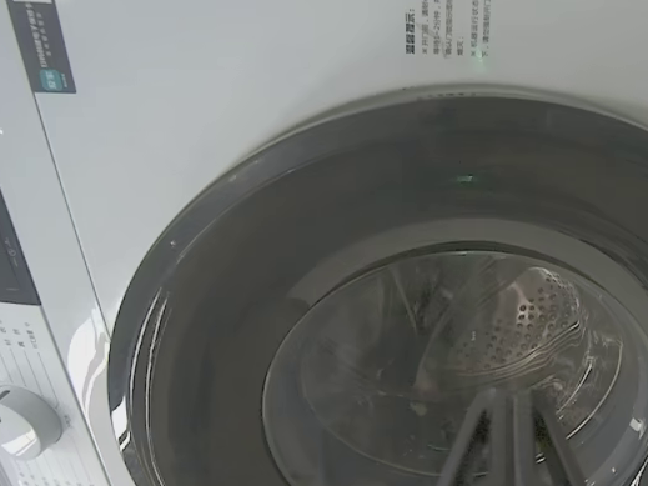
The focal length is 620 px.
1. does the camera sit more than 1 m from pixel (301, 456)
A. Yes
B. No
B
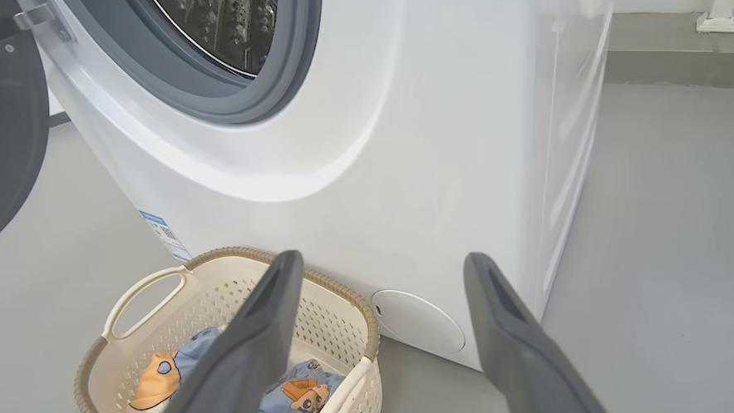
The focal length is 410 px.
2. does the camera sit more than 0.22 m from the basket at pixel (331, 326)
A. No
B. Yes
B
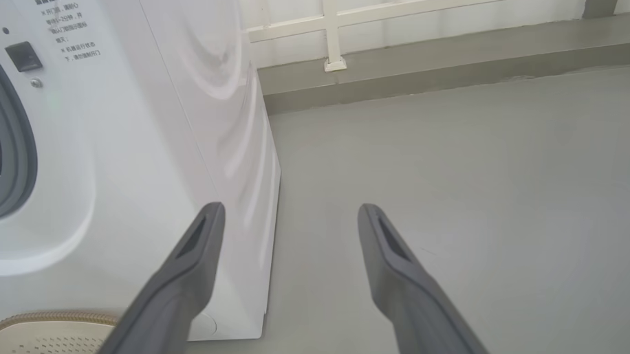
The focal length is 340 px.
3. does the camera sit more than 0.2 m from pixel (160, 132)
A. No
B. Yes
B
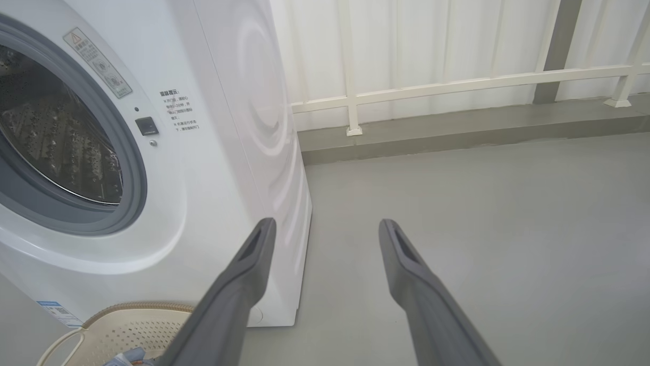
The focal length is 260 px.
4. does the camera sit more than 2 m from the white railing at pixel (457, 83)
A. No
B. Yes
A
